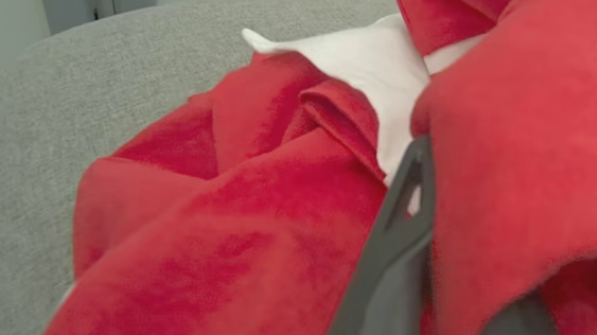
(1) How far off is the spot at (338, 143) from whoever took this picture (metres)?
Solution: It's roughly 0.145 m from the lens.
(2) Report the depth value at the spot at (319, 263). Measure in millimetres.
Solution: Roughly 113 mm.
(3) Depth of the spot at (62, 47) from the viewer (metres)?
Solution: Approximately 0.285 m.
